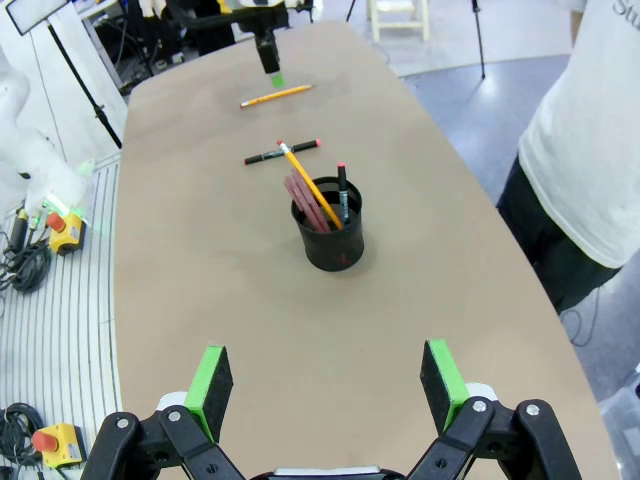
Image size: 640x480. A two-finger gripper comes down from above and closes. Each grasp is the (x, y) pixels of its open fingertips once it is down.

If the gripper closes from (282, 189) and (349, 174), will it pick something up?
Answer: Yes

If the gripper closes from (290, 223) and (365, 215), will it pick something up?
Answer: Yes

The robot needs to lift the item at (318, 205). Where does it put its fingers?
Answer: [[280, 191], [352, 175]]

